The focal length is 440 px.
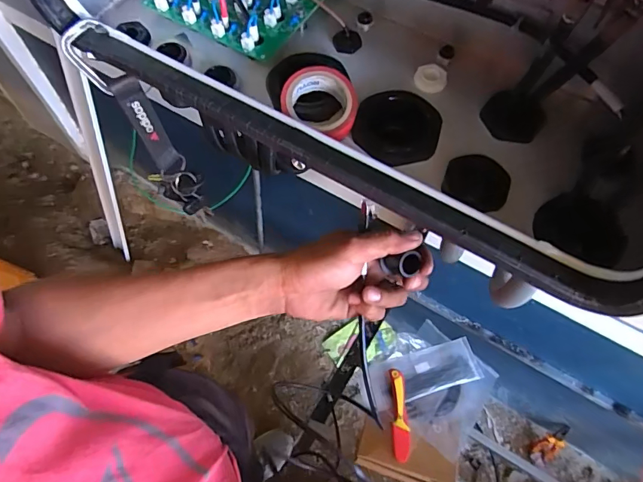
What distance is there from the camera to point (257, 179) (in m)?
1.072

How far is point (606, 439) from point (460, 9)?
136.4cm

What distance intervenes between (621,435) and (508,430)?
35.6cm

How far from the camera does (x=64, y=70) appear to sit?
1326 millimetres

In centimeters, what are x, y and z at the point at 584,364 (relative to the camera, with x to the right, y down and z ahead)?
(59.9, 28.2, 98.9)

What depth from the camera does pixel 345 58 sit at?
0.342 meters

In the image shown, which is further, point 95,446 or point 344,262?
point 344,262

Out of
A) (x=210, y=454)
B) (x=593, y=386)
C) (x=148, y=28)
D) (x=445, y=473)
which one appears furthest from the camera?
(x=593, y=386)

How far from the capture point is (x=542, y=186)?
296 millimetres

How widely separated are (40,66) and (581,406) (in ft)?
6.214

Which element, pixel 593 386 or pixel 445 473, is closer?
pixel 445 473

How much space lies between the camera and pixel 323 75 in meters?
0.296

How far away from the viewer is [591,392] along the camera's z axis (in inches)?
41.87

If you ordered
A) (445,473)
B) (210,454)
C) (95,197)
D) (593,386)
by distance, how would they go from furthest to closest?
(95,197), (593,386), (445,473), (210,454)

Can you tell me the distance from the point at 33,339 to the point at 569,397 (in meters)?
1.242

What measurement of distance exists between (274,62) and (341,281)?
0.619 feet

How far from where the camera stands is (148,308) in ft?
1.290

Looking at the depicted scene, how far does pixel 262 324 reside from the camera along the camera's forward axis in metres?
1.527

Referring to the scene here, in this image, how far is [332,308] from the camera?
1.366 feet

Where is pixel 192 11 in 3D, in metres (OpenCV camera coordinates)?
(-0.100, -0.178, 0.338)

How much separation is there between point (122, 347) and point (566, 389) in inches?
44.18

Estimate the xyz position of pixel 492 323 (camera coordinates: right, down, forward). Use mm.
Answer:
(421, 204, 1070)

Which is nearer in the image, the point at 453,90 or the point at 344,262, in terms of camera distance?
the point at 453,90
